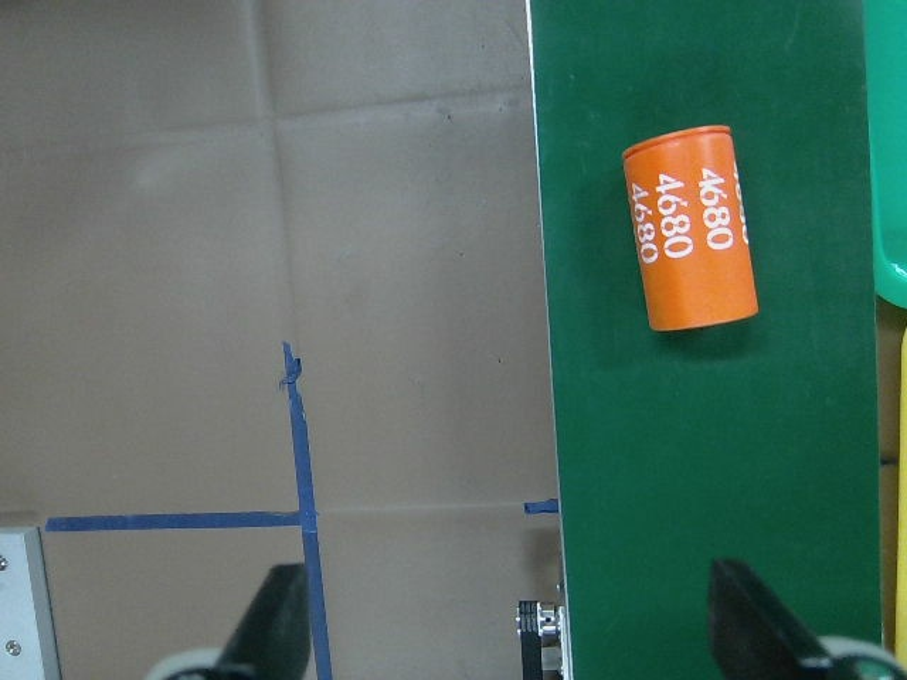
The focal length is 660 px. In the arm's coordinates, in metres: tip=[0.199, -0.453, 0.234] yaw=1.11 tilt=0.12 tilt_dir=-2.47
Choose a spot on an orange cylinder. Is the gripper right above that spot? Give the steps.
Orange cylinder: at (682, 173)
Going straight down, the gripper lands at: (522, 420)
Error right in the picture: about 0.070 m
Error up in the picture: about 0.123 m
Picture right, in the arm's axes = (cos(yaw), sin(yaw)) = (cos(1.11), sin(1.11)) = (0.445, 0.896)
Picture up, in the arm's axes = (-sin(yaw), cos(yaw)) = (-0.896, 0.445)
Move = error right * picture right + error up * picture up = 0.070 * (0.445, 0.896) + 0.123 * (-0.896, 0.445) = (-0.079, 0.117) m
Target = tip + move = (0.199, -0.453) + (-0.079, 0.117) = (0.120, -0.336) m
Distance to move = sqrt((-0.079)^2 + 0.117^2) = 0.141 m
Lined up (within 0.02 m)? 0.141 >= 0.02, so no
